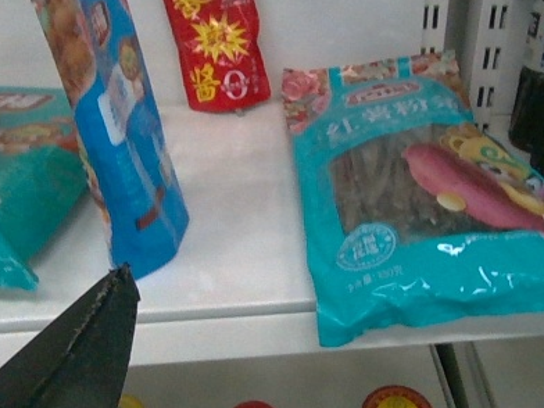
Which is nearer in depth, pixel column 479, row 34 or pixel column 135, row 132? Answer in a sentence. -> In the depth comparison of pixel column 479, row 34 and pixel column 135, row 132, the closer one is pixel column 135, row 132.
Pixel column 383, row 20: more than 30 centimeters from the lens or not? Return a boolean. -> true
I need the depth offset of pixel column 466, row 78 relative to pixel column 249, row 182, please. No need to be exact. Answer in a sentence. -> Relative to pixel column 249, row 182, pixel column 466, row 78 is further back by 16 centimeters.
Depth reading at pixel column 390, row 85? No need to be exact. Answer in a sentence. -> The distance between the lens and pixel column 390, row 85 is 55 centimeters.
What is the distance between the camera and pixel column 218, row 99? No need to be exact. Answer in a sentence. -> Along the camera's viewing axis, pixel column 218, row 99 is 60 centimeters out.
How far is pixel column 249, row 182 from pixel column 390, row 85? No need to be exact. Answer in a sentence. -> Measured in 3D, the distance from pixel column 249, row 182 to pixel column 390, row 85 is 19 centimeters.
Can you estimate how far pixel column 135, row 132 is from pixel column 479, row 34? No need to be exact. Answer in a sentence. -> Pixel column 135, row 132 lies at a distance from pixel column 479, row 34 of about 43 centimeters.
